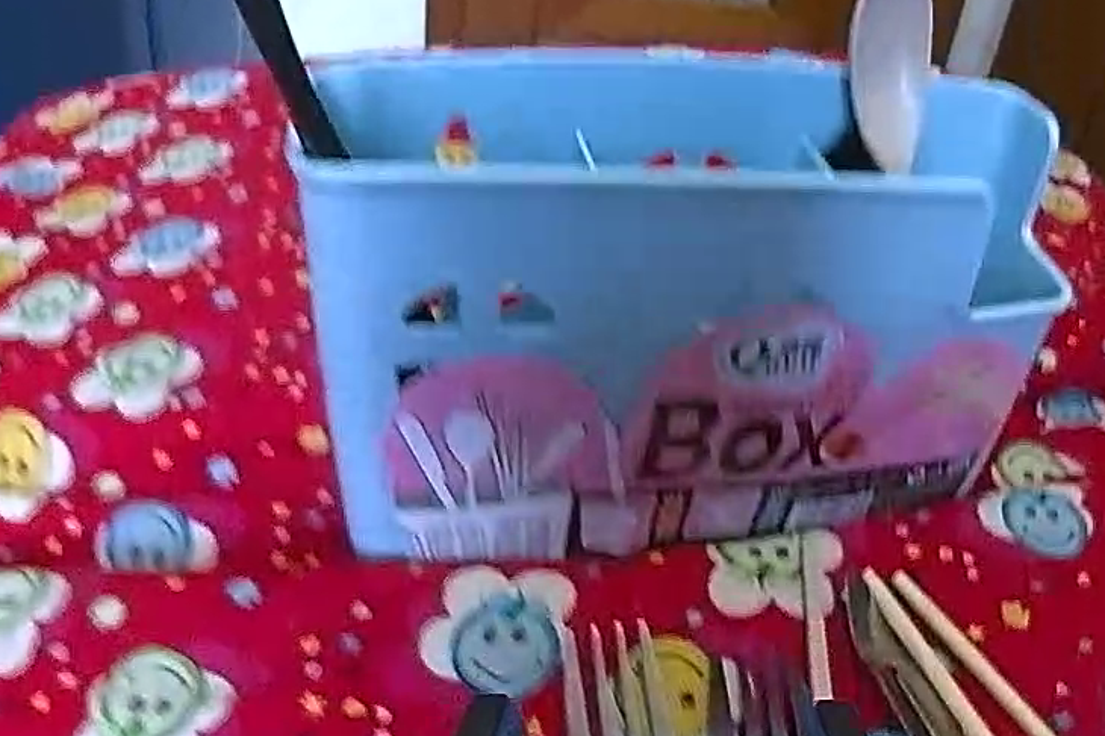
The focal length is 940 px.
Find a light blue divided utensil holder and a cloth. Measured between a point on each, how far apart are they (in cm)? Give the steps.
Light blue divided utensil holder: at (569, 343), depth ~ 19.1 cm
Cloth: at (73, 658), depth ~ 19.0 cm
Offset across the image ~ 14.3 cm
Depth offset = 19.1 - 19.0 = 0.1 cm
Total distance = sqrt(offset across the image**2 + depth offset**2) = sqrt(14.3**2 + 0.1**2) = 14.3 cm
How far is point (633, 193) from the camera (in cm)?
17.0
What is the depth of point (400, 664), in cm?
20.8
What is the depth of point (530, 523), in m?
0.229
